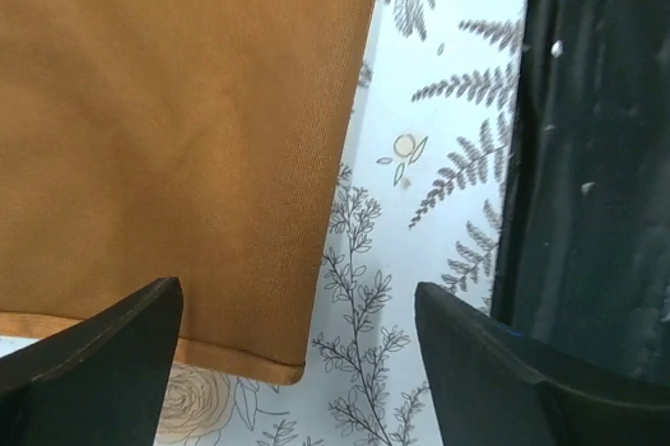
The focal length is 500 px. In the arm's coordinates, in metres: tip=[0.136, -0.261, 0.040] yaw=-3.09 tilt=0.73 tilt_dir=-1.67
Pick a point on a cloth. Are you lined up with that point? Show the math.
Cloth: at (128, 92)
Spot straight below the gripper: (292, 283)
Gap right in the image ≈ -0.049 m
Gap up in the image ≈ 0.059 m
Image right, in the arm's axes = (cos(yaw), sin(yaw)) = (cos(-3.09), sin(-3.09)) = (-0.999, -0.052)
Image up, in the arm's axes = (-sin(yaw), cos(yaw)) = (0.052, -0.999)
Move = gap right × image right + gap up × image up = -0.049 × (-0.999, -0.052) + 0.059 × (0.052, -0.999) = (0.052, -0.056) m
New position = tip + move = (0.136, -0.261) + (0.052, -0.056) = (0.188, -0.317) m
Length of the move = √(0.052² + (-0.056)²) = 0.076 m
Lined up (within 0.02 m)? 0.076 ≥ 0.02, so no
